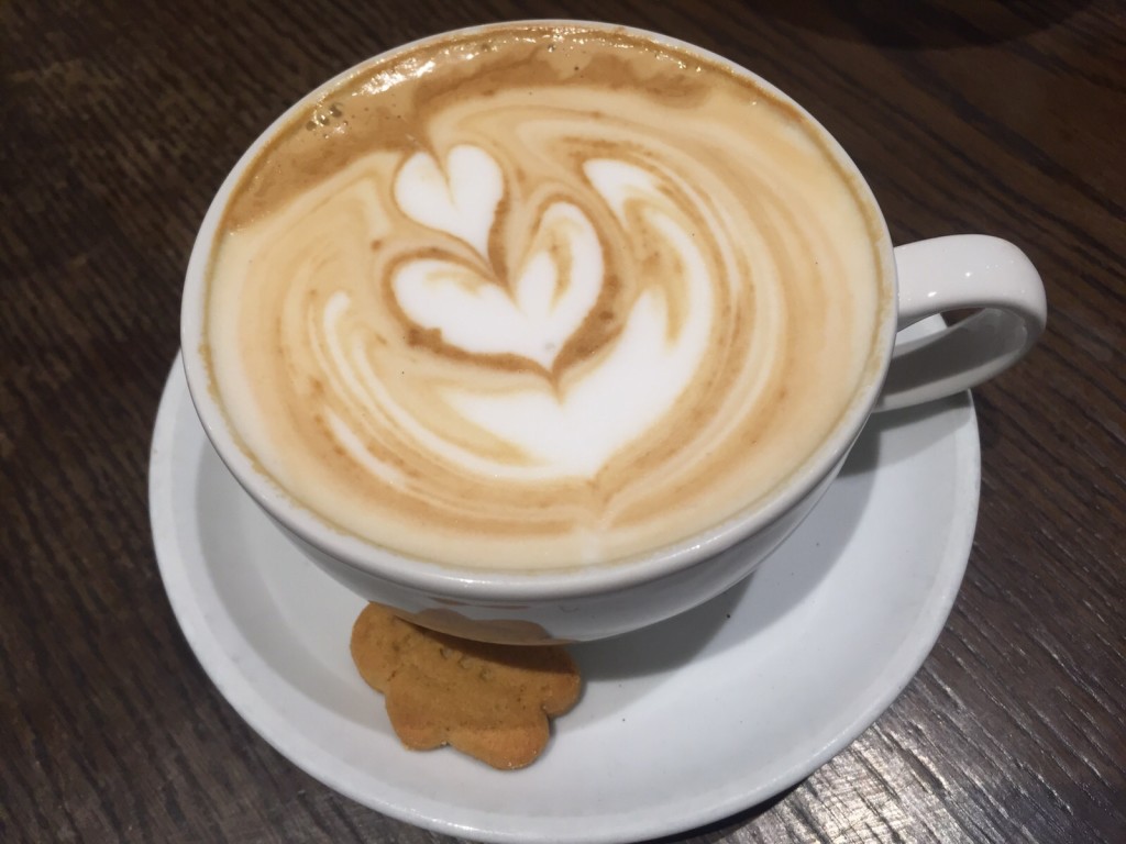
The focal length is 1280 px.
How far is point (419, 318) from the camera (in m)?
0.229
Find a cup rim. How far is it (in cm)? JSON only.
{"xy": [558, 575], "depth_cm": 19.5}
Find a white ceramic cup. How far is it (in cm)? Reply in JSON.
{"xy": [708, 548], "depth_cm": 19.6}
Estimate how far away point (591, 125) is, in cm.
25.0
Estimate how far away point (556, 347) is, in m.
0.225
